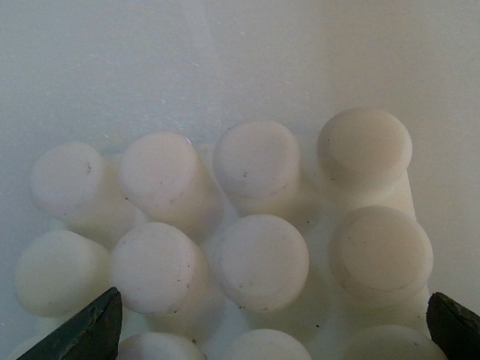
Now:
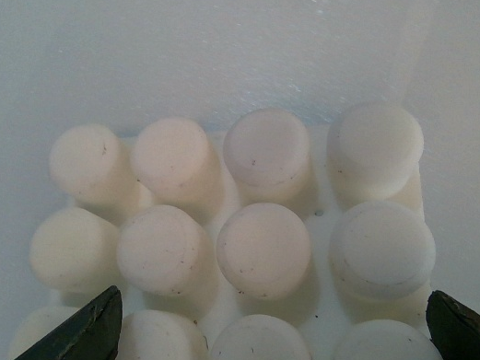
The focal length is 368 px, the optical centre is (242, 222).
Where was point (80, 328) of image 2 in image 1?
on the gripper
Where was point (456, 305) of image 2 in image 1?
on the gripper
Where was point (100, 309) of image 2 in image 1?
on the gripper
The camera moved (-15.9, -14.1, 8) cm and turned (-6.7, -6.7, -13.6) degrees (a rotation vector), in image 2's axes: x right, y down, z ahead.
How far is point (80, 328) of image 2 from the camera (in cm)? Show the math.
Match in image 1: it moves with the camera, so can't triangulate
Depth by eye ~ 8.0 cm
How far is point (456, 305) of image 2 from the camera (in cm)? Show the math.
Match in image 1: it moves with the camera, so can't triangulate
Depth by eye ~ 9.2 cm
